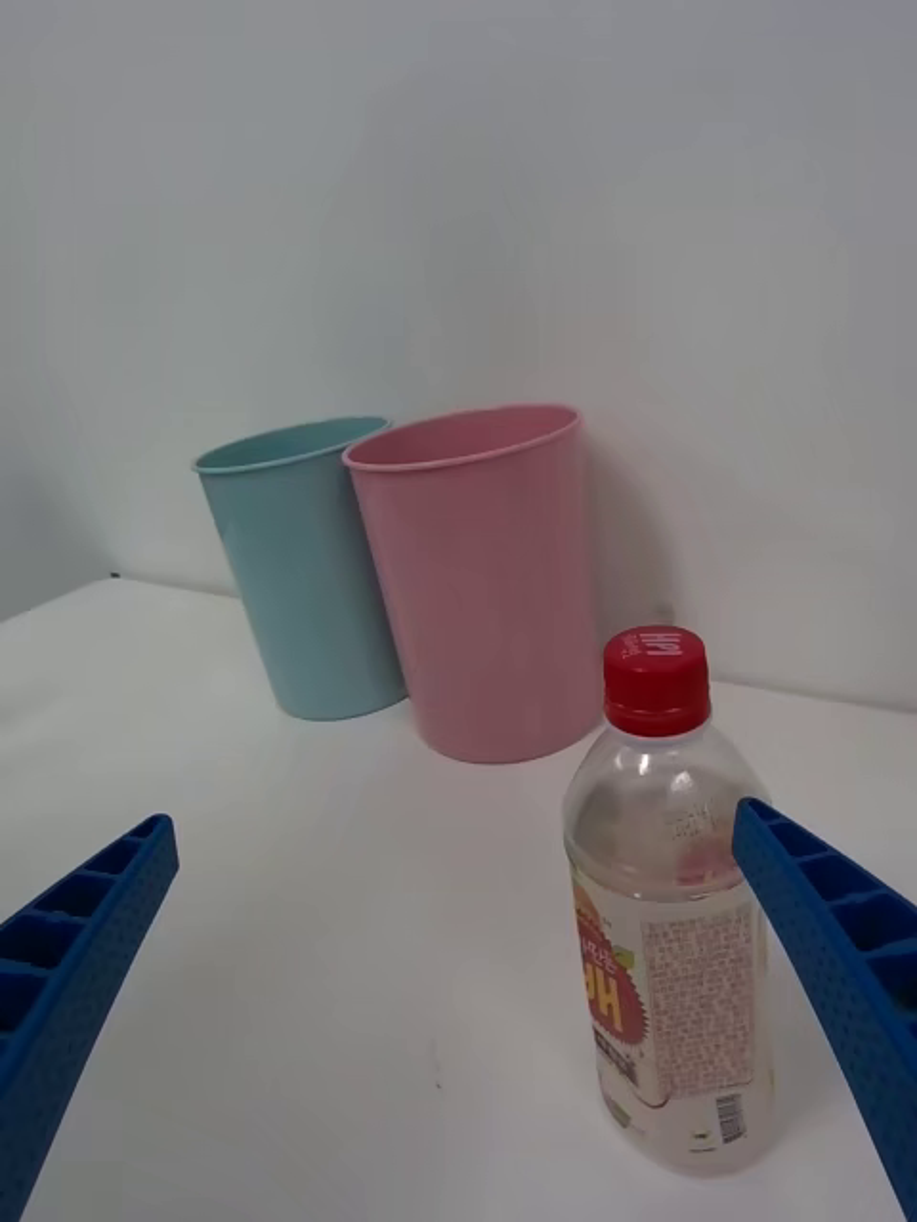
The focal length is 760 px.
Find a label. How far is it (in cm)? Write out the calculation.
Location: (679, 1033)
Edges: (592, 1019), (762, 1011)
Size in pixels = sqrt((762 - 592)**2 + (1019 - 1011)**2) = 170 px
Physical size ~ 6.1 cm
Distance from the camera = focal length * physical size / size in pixels = 760 * 6.1 / 170 = 27.3 cm
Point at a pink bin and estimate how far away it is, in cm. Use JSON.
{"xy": [482, 554], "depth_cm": 47.1}
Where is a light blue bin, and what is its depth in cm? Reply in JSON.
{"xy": [291, 527], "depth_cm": 56.1}
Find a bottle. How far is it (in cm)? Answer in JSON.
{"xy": [673, 951], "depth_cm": 23.3}
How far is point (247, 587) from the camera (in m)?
0.605
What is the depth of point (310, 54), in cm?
56.3
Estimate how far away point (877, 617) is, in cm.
49.6
